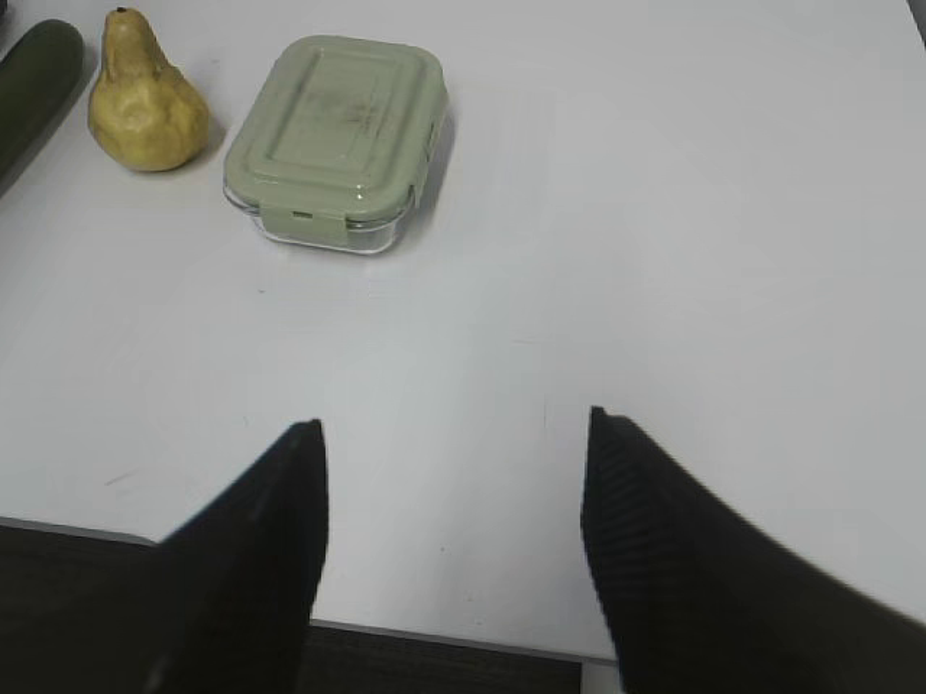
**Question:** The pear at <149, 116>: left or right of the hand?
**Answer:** Left

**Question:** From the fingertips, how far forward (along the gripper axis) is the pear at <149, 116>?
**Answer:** Roughly 33cm

